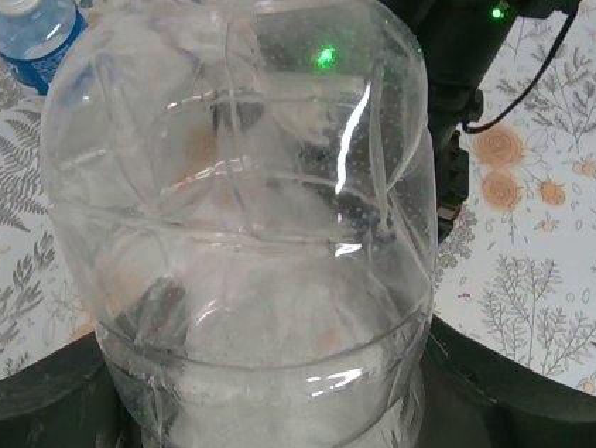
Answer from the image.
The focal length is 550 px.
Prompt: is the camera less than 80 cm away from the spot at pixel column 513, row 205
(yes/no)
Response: Yes.

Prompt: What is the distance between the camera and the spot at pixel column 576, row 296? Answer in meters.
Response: 0.398 m.

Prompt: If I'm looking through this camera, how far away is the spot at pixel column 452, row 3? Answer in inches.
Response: 9.5 in.

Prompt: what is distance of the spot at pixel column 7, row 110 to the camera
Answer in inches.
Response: 18.9 in.

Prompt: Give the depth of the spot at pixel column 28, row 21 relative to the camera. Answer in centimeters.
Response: 35.0 cm.

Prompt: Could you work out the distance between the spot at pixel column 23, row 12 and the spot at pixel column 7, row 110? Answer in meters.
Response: 0.164 m.

